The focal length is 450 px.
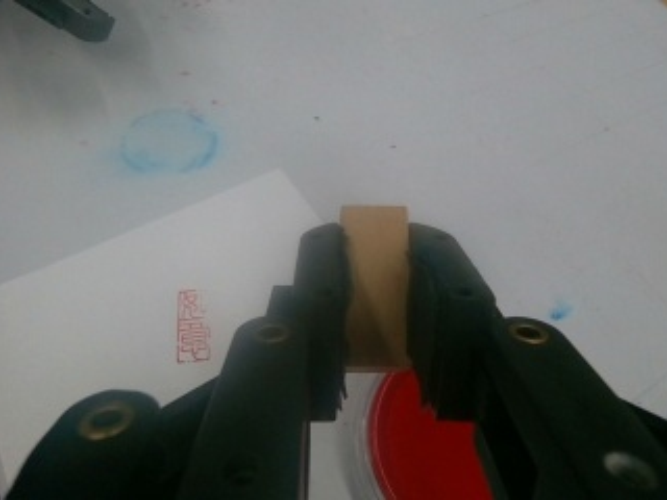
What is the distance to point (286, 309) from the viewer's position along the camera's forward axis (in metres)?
0.082

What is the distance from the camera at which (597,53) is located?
31.2 centimetres

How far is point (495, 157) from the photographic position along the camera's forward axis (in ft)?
0.827

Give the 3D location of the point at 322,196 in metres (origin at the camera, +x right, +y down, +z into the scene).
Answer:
(-0.006, -0.026, 0.226)

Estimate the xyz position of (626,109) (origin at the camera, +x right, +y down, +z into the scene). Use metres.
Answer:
(0.187, -0.090, 0.286)

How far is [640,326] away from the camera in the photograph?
0.684ft

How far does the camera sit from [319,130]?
249mm

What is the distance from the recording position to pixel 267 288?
19.8cm

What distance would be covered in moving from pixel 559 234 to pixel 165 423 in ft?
0.720

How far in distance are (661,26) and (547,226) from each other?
0.237 metres

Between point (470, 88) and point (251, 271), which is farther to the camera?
point (470, 88)

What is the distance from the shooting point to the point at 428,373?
81mm

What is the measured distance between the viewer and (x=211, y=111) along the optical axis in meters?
0.248

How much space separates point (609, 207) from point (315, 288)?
0.224 m

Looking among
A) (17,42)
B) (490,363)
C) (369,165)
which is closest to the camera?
(490,363)

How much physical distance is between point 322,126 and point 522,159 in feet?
0.374

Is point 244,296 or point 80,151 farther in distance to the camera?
point 80,151
